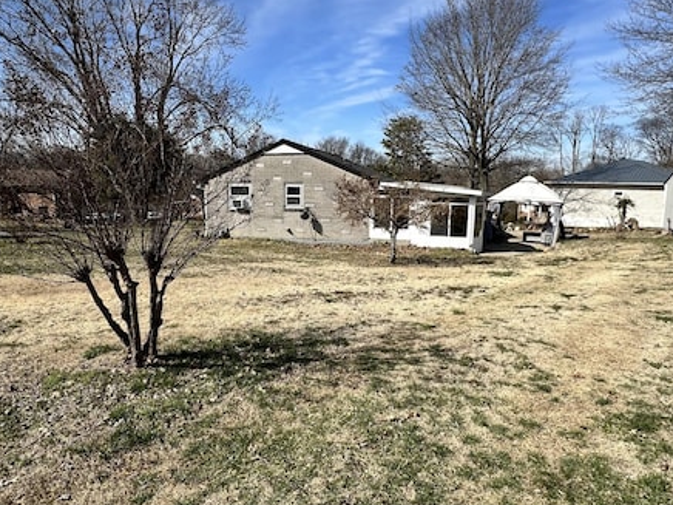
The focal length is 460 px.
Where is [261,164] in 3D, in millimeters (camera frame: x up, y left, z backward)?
(3574, 3062, -18440)

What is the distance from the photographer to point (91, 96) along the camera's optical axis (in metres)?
4.17

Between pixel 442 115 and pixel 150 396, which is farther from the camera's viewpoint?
pixel 442 115

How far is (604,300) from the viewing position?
8.37m

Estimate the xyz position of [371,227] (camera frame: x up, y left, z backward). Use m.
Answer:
(0.97, -1.33, -17.86)

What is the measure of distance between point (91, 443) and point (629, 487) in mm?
3673

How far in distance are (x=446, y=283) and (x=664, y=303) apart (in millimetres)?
3975

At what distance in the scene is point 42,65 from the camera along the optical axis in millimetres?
4652

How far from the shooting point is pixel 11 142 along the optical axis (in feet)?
13.5

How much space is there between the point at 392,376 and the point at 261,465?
1.95m

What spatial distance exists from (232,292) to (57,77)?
523 cm

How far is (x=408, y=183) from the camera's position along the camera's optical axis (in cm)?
1500

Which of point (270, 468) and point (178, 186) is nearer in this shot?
point (270, 468)

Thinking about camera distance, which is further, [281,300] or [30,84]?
[281,300]

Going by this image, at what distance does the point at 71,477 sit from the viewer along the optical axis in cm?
291

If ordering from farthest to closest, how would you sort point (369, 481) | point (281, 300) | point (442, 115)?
point (442, 115), point (281, 300), point (369, 481)

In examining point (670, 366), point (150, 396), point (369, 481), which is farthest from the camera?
point (670, 366)

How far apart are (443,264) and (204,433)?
1106 centimetres

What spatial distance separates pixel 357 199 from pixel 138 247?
10572 mm

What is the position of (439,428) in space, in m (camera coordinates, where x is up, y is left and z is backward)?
(-1.40, -0.81, -3.66)

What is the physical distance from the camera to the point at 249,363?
16.4ft

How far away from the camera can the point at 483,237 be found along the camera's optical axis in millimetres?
18769

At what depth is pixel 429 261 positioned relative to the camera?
14.3m
